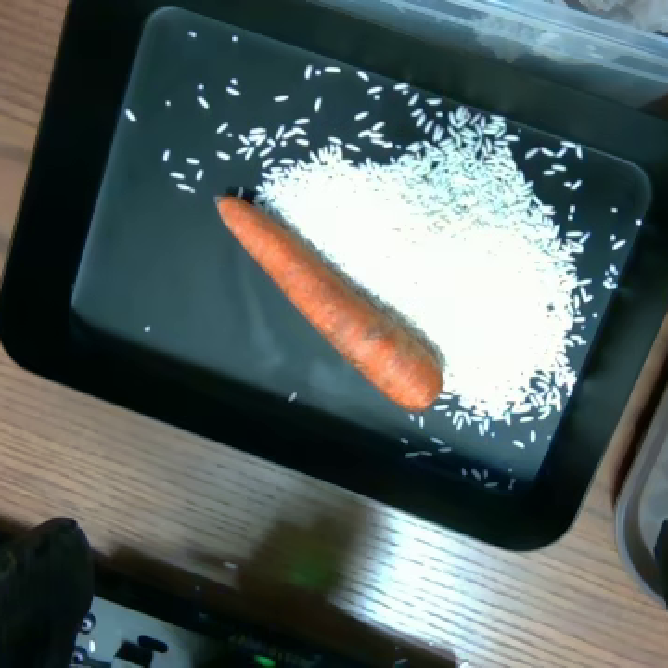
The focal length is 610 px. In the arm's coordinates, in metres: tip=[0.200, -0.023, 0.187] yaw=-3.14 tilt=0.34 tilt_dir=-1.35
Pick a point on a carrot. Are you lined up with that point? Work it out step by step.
Carrot: pixel (388, 353)
Spot straight below the gripper: (396, 363)
Gap right in the picture ≈ -0.004 m
Gap up in the picture ≈ 0.004 m
Picture right, in the arm's axes = (cos(yaw), sin(yaw)) = (cos(-3.14), sin(-3.14)) = (-1.000, -0.002)
Picture up, in the arm's axes = (-sin(yaw), cos(yaw)) = (0.002, -1.000)
Move = gap right × picture right + gap up × picture up = -0.004 × (-1.000, -0.002) + 0.004 × (0.002, -1.000) = (0.004, -0.004) m
Goal = tip + move = (0.200, -0.023) + (0.004, -0.004) = (0.204, -0.027) m
Length of the move = √(0.004² + (-0.004)²) = 0.006 m
Lined up (within 0.02 m)? 0.006 < 0.02, so yes
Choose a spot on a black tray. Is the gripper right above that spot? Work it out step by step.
Black tray: pixel (115, 303)
Spot straight below the gripper: (396, 363)
Gap right in the picture ≈ -0.142 m
Gap up in the picture ≈ 0.021 m
Picture right, in the arm's axes = (cos(yaw), sin(yaw)) = (cos(-3.14), sin(-3.14)) = (-1.000, -0.002)
Picture up, in the arm's axes = (-sin(yaw), cos(yaw)) = (0.002, -1.000)
Move = gap right × picture right + gap up × picture up = -0.142 × (-1.000, -0.002) + 0.021 × (0.002, -1.000) = (0.142, -0.021) m
Goal = tip + move = (0.200, -0.023) + (0.142, -0.021) = (0.342, -0.044) m
Length of the move = √(0.142² + (-0.021)²) = 0.144 m
Lined up (within 0.02 m)? 0.144 ≥ 0.02, so no
